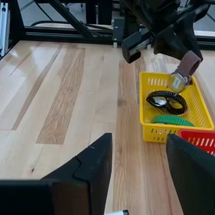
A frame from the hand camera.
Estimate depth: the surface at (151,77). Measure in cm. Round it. Somewhere near 40 cm.
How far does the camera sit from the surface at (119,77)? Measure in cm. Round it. Approximately 48 cm.
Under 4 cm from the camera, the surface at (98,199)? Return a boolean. false
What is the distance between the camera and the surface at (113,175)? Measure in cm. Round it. Roughly 29 cm from the viewpoint.
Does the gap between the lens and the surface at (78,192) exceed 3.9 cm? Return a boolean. true
